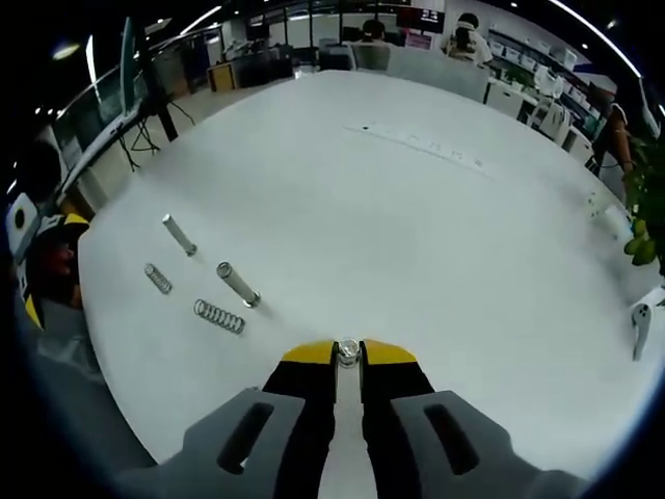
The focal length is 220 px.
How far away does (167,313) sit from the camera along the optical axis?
0.169 m

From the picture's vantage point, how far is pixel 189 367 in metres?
0.140

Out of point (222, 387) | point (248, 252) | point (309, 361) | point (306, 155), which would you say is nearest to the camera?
point (309, 361)

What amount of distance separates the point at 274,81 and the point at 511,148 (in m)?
5.046

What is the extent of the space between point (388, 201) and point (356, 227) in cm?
5.6

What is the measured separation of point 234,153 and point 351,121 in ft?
0.784

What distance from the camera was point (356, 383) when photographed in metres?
0.142

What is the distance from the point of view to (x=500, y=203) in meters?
0.257

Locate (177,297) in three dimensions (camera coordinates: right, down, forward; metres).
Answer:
(-0.171, 0.053, 0.180)

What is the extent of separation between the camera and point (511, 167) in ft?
1.061

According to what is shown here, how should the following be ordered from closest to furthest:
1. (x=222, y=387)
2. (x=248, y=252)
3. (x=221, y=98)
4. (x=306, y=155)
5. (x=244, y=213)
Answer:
(x=222, y=387)
(x=248, y=252)
(x=244, y=213)
(x=306, y=155)
(x=221, y=98)

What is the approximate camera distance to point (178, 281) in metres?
0.191

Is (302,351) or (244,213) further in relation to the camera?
(244,213)

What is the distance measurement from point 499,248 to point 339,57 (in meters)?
4.420

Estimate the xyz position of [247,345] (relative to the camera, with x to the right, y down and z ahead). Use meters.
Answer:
(-0.077, 0.082, 0.158)

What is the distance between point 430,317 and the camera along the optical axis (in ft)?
0.558

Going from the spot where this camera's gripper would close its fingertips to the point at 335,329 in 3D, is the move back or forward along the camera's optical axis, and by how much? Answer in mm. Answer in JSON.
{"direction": "forward", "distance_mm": 42}

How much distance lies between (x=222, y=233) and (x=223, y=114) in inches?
19.54

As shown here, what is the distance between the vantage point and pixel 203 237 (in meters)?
0.226

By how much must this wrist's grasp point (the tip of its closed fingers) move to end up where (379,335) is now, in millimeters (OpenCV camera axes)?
(27, 9, 38)

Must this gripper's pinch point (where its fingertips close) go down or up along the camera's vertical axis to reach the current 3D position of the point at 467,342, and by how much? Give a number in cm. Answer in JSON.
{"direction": "down", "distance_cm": 2.0}

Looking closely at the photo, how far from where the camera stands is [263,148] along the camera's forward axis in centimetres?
34.1

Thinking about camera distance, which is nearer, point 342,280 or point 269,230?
point 342,280

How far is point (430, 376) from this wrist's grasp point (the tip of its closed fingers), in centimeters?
7.9

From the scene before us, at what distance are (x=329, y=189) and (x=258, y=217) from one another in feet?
0.306

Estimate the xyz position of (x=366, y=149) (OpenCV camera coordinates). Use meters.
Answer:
(0.040, -0.155, 0.326)

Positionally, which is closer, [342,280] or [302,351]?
[302,351]
